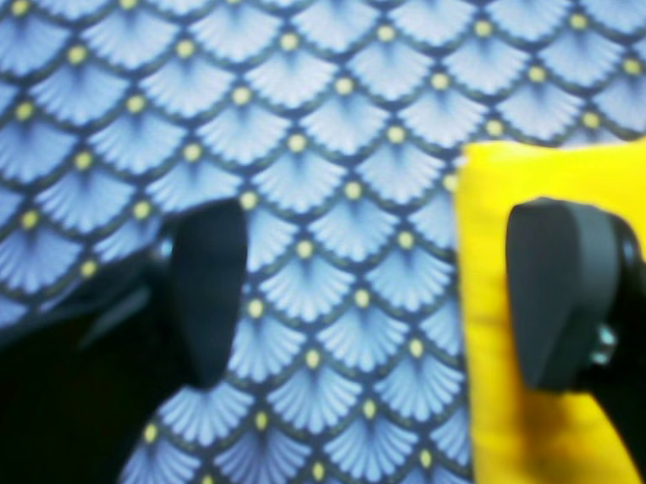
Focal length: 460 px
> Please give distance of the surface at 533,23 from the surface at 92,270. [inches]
Somewhere around 7 inches.
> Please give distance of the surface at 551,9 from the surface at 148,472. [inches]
Somewhere around 9 inches.
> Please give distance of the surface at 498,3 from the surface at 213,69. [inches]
Somewhere around 4 inches.
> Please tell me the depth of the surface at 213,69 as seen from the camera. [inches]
Depth: 7 inches.
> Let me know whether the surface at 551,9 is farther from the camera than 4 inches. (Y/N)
Y
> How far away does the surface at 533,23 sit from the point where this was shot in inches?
Close to 7 inches.
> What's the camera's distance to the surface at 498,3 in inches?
I'd estimate 7 inches.
